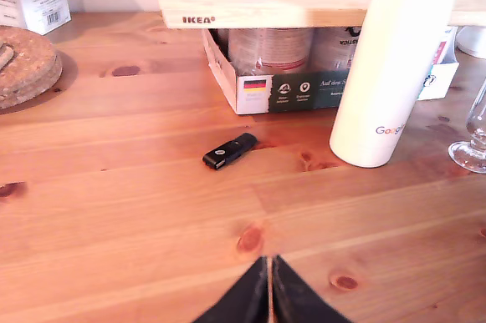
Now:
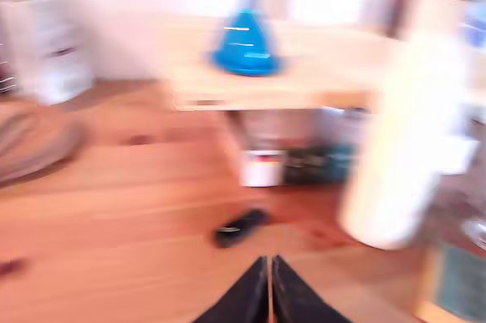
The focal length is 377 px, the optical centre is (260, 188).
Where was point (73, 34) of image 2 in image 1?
out of view
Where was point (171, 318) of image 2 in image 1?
[171, 228]
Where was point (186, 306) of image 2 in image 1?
[184, 219]
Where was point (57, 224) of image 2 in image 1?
[52, 149]
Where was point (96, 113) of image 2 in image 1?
[80, 45]
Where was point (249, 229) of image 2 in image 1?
[240, 153]
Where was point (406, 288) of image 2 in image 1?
[387, 201]
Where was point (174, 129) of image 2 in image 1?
[161, 60]
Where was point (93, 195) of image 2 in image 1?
[85, 123]
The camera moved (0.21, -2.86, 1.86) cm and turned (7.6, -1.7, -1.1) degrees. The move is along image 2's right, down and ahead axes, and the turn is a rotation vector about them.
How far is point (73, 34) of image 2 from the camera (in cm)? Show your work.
Match in image 1: out of view, so can't triangulate
Depth ≈ 64.2 cm
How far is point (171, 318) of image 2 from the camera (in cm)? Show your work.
Match in image 1: (171, 228)
Lens distortion: small
Corrected for the turn = (171, 228) rotated by (-7.6, 1.7, 1.1) degrees = (180, 277)
Parallax in y = 277 − 318 = -41 px
Pixels from centre = 277 − 188 = 89 px
Depth = (focal length × move down − pixels from centre × move ahead) ÷ parallax = (377 × (-2.86) − 89 × 1.86) ÷ (-41) = (-1078.22 − 165.54) ÷ (-41) = -1243.76 ÷ (-41) = 30.3 cm
